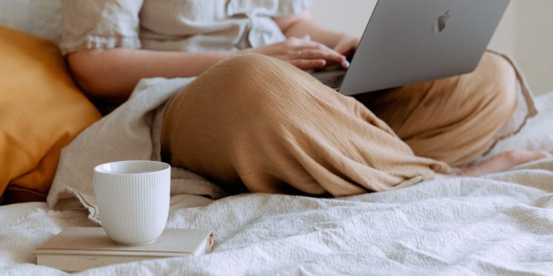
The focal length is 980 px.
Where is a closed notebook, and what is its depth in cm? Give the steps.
Location: (111, 252)
Edge pixels: (35, 252), (212, 242)
Span in the image = √((212 − 35)² + (252 − 242)²) = 177 px
Physical span ≈ 21.2 cm
Distance = focal length × physical span / span in the image = 980 × 21.2 / 177 = 117.4 cm
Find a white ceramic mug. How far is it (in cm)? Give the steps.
Location: (133, 199)
Edge pixels: (130, 161), (136, 244)
Span in the image = √((136 − 130)² + (244 − 161)²) = 83 px
Physical span ≈ 10.0 cm
Distance = focal length × physical span / span in the image = 980 × 10.0 / 83 = 118.1 cm
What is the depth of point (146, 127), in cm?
154.1
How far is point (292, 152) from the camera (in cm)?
141.3
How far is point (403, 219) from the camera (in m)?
1.28
